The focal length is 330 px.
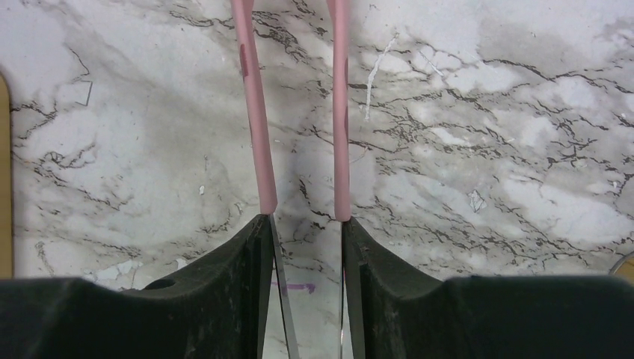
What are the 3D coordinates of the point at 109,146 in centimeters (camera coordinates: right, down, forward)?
(-10.7, -1.8, 16.5)

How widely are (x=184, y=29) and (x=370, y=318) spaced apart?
0.155 metres

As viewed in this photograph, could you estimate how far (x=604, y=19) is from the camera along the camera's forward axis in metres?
0.155

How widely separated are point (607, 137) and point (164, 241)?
0.775 feet

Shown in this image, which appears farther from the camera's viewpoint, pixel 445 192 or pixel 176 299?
pixel 445 192

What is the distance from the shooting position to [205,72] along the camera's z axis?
15.9 cm

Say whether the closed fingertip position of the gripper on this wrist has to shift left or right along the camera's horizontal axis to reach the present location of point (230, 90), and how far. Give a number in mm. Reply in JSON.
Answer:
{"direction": "left", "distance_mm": 38}

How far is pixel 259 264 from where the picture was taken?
111mm

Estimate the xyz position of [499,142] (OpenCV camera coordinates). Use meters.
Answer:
(0.092, -0.020, 0.164)

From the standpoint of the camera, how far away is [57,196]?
0.169 meters

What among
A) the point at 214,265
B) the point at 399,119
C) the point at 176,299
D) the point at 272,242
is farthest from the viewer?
the point at 399,119

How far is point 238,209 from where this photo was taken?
17.0cm

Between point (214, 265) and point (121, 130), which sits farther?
point (121, 130)

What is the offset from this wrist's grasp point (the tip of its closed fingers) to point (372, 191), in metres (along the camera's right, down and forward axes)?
(0.033, -0.013, 0.019)

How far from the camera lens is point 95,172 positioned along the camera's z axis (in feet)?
0.547

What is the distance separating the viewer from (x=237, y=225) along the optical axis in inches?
6.75

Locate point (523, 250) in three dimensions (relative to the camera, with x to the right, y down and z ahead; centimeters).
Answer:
(11.0, 3.7, 17.3)

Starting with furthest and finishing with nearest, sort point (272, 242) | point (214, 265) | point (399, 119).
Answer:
1. point (399, 119)
2. point (272, 242)
3. point (214, 265)

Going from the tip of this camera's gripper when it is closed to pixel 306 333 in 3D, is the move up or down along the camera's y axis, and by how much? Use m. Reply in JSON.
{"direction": "down", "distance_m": 0.067}

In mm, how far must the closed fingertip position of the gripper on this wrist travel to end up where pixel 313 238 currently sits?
26

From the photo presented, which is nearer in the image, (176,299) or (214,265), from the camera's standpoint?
(176,299)

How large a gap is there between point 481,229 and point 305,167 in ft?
0.325

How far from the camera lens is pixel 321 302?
178mm

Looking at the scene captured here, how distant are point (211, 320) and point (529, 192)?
0.169m

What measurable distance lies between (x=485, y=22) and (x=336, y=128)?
0.290 feet

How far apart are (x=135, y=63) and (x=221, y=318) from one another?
0.142m

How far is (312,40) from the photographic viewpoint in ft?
0.513
